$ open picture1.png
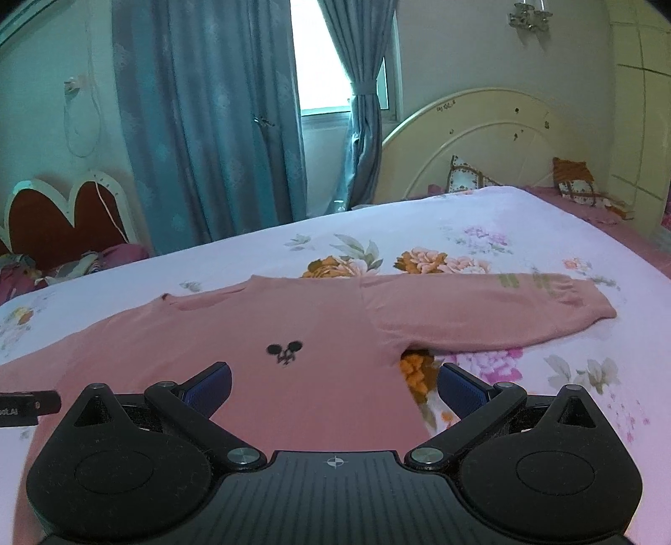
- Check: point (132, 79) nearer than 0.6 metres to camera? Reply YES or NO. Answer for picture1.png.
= NO
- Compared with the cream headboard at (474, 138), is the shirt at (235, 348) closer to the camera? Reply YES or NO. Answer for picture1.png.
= YES
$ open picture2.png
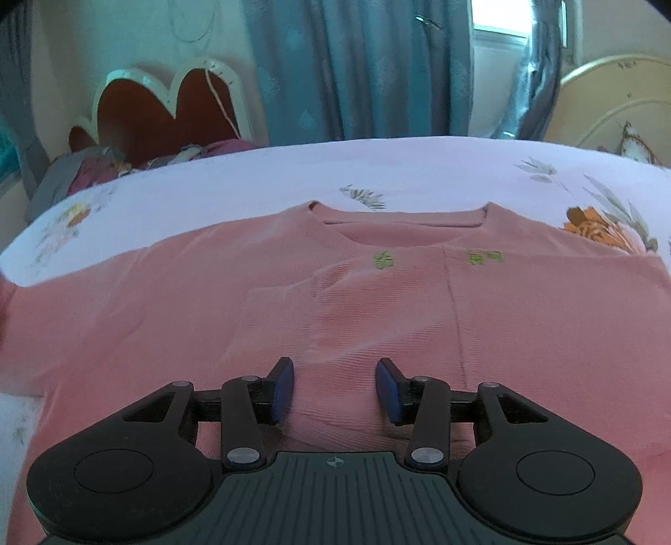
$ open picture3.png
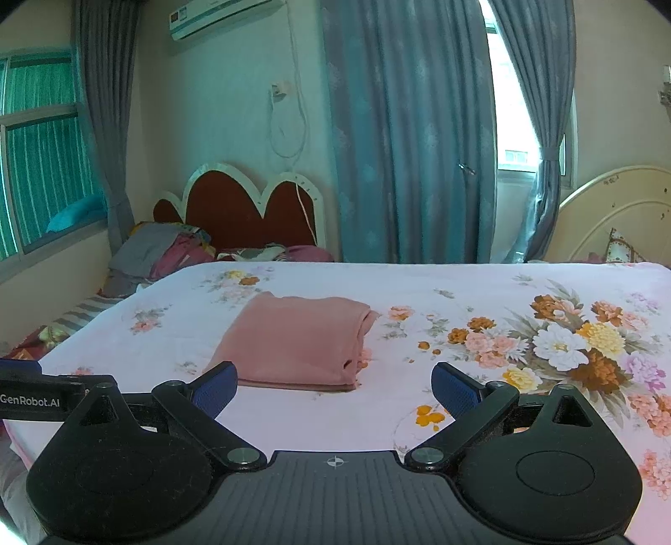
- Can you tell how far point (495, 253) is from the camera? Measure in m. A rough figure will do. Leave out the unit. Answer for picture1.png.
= 0.38
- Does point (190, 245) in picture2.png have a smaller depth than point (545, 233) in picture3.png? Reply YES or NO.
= YES
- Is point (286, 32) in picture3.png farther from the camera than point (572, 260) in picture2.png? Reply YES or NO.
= YES
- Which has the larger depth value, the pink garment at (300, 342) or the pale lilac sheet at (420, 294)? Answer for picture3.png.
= pale lilac sheet
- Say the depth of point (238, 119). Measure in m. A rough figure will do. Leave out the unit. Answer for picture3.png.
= 1.72
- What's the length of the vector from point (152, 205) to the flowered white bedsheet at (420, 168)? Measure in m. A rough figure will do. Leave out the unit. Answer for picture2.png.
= 0.37
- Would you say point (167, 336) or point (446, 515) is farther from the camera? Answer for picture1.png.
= point (167, 336)
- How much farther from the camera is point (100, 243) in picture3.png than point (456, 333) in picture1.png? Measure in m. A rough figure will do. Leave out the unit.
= 1.55
